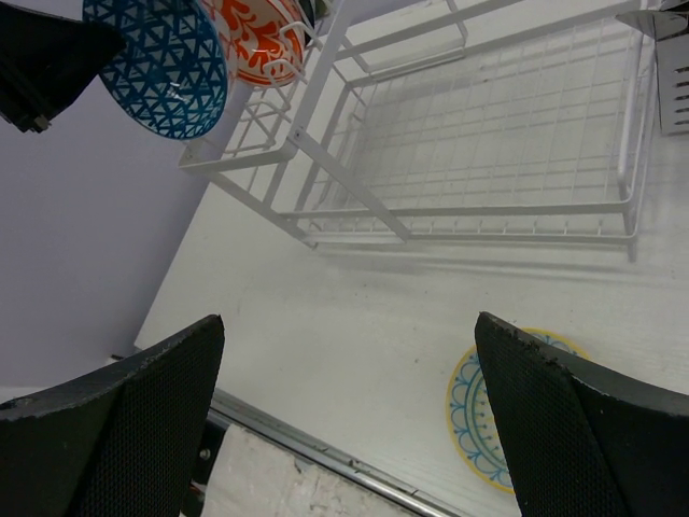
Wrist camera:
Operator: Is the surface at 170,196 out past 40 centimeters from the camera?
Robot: yes
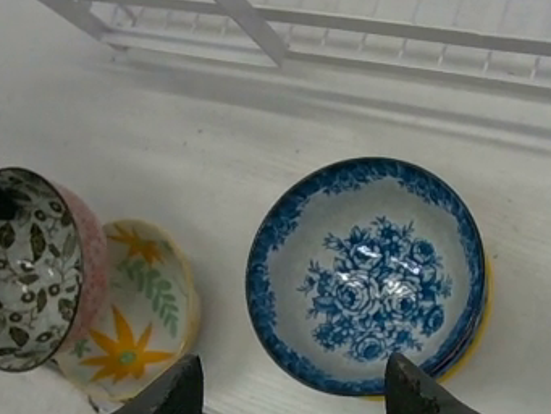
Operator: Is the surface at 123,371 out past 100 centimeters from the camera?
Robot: no
